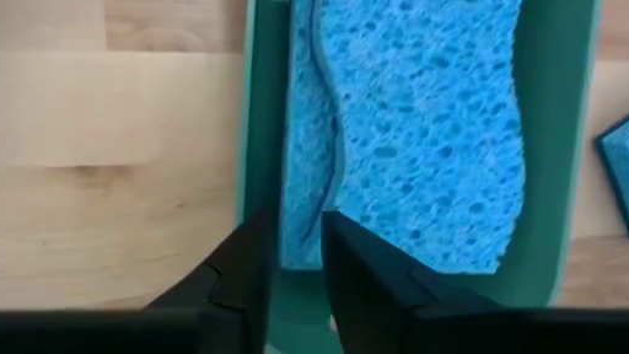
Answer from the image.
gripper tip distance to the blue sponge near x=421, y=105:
51 mm
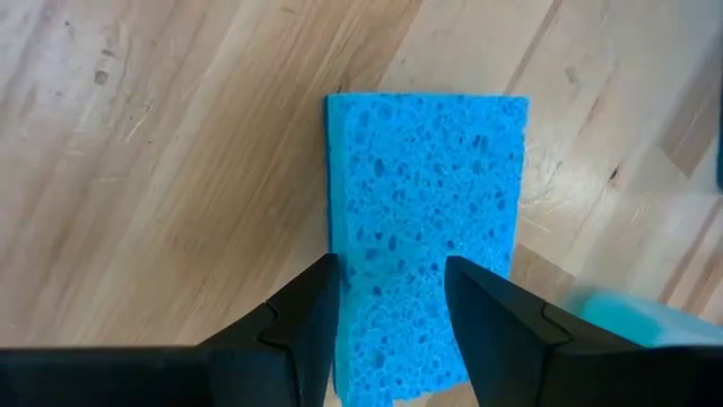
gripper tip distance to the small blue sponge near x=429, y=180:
28 mm
